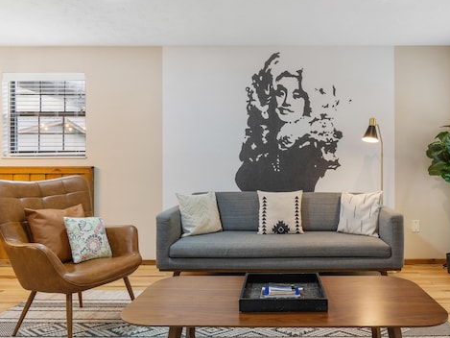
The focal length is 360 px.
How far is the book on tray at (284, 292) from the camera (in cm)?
186.9
